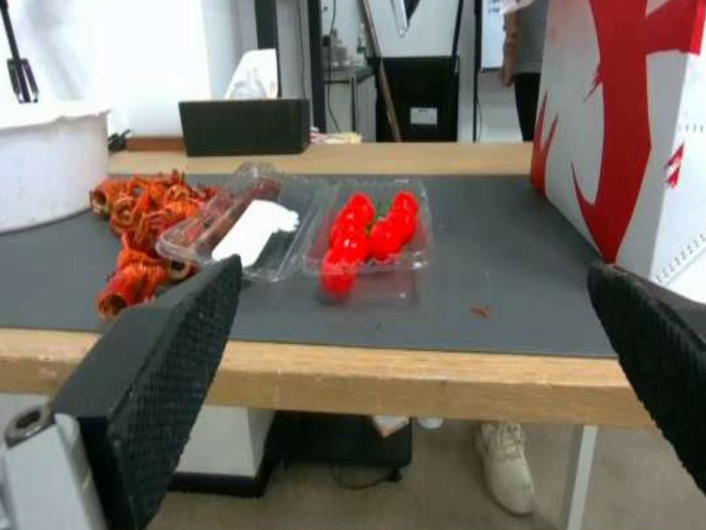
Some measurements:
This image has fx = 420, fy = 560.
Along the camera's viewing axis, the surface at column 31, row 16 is 92.9 centimeters out.
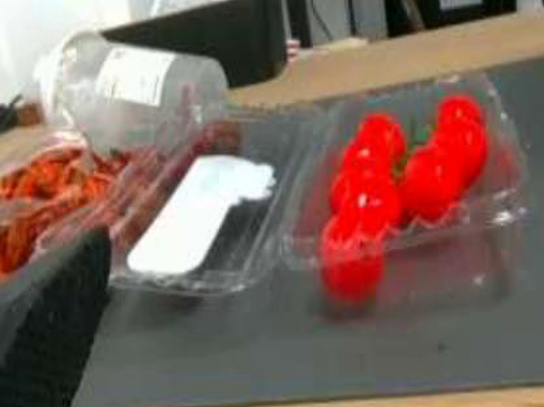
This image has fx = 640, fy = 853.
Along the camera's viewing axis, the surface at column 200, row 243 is 31.6 centimeters out.
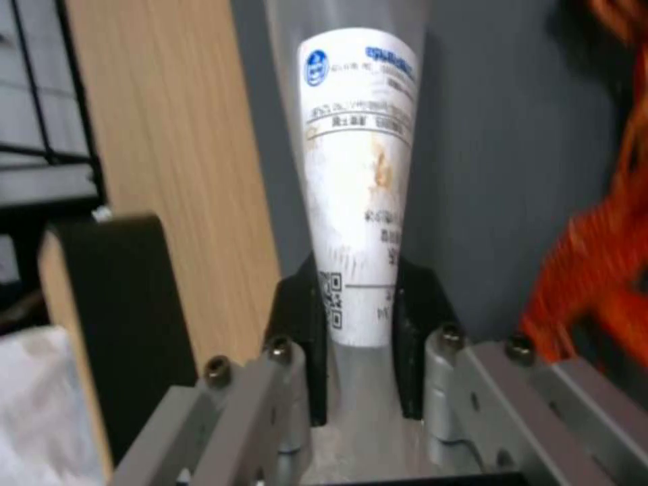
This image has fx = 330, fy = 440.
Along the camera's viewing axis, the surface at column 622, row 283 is 11.9 centimeters out.
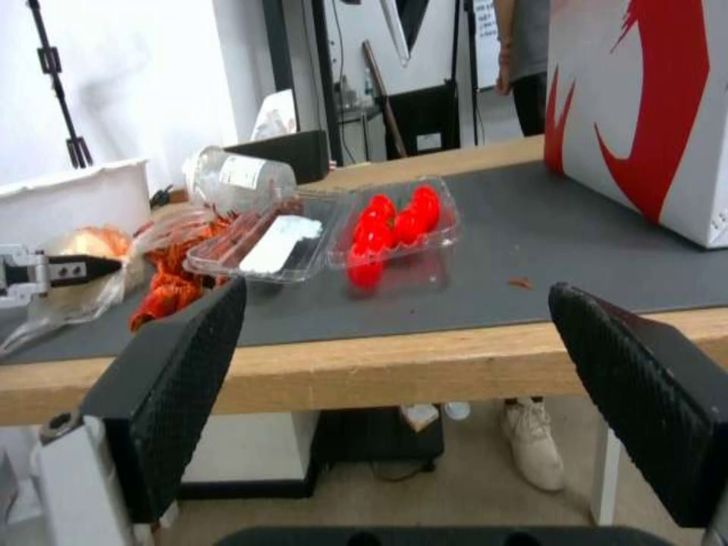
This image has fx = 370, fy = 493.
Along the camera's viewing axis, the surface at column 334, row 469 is 119.4 centimeters out.
